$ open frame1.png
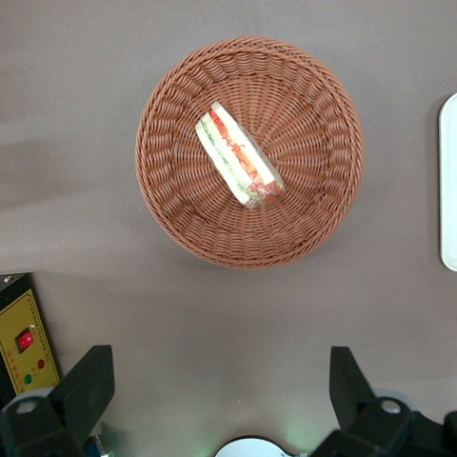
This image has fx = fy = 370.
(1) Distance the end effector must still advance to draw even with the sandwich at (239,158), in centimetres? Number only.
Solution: 28.2
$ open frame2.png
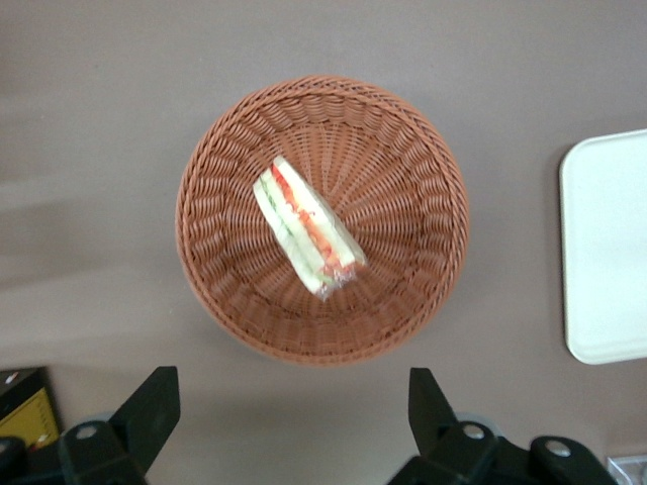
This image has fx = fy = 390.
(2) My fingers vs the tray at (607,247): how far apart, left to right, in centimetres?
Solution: 33.6 to the right
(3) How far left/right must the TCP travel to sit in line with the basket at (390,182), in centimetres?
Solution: 8.1 to the right
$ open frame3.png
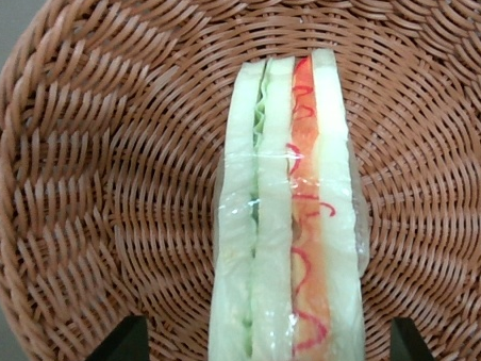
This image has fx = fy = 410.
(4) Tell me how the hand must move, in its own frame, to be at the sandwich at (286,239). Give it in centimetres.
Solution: 0.7 to the right; 4.0 up; 1.6 back
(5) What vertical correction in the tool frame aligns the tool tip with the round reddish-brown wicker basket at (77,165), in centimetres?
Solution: 5.7 up
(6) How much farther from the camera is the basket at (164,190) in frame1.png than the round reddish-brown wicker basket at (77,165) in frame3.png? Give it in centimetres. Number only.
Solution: 29.5
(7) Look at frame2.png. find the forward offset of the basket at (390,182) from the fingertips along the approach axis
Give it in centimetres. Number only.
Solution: 27.2
